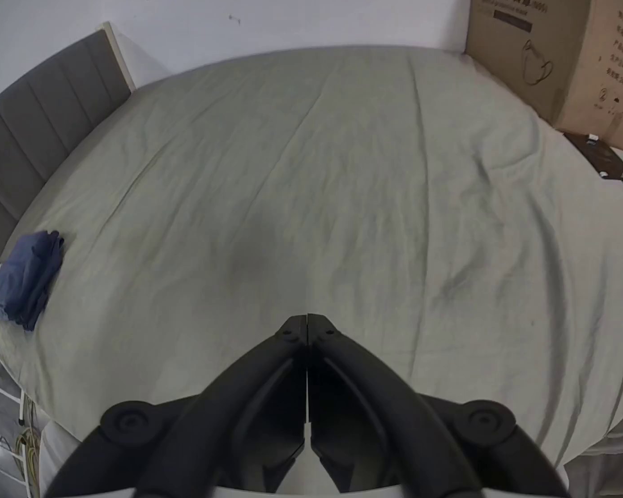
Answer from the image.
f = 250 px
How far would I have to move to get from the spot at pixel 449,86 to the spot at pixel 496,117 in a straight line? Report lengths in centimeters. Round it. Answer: 16 centimetres
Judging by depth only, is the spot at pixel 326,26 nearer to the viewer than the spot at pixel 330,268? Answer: no
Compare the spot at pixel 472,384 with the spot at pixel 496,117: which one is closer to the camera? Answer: the spot at pixel 472,384
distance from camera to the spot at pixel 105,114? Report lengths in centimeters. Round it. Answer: 69 centimetres
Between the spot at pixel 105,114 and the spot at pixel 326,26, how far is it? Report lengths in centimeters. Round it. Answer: 94 centimetres
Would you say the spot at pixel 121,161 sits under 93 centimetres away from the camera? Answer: yes
